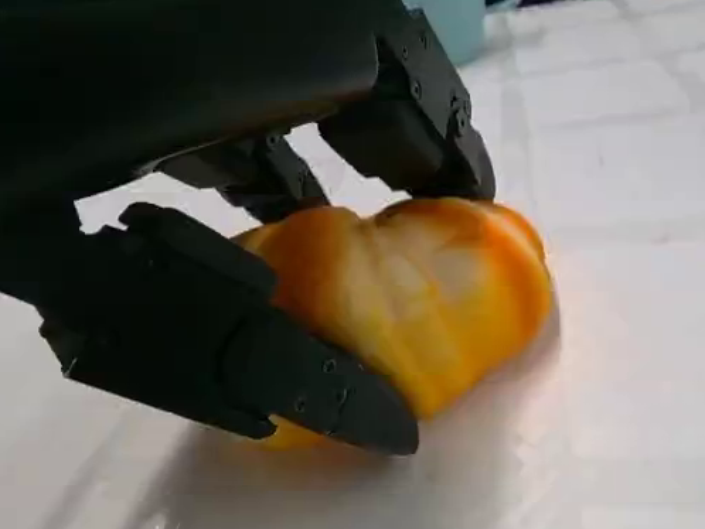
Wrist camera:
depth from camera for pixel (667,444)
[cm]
12.4
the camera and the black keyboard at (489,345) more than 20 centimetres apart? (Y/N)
Can't see any black keyboard
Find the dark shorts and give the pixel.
Not visible
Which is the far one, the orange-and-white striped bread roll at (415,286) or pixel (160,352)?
orange-and-white striped bread roll at (415,286)
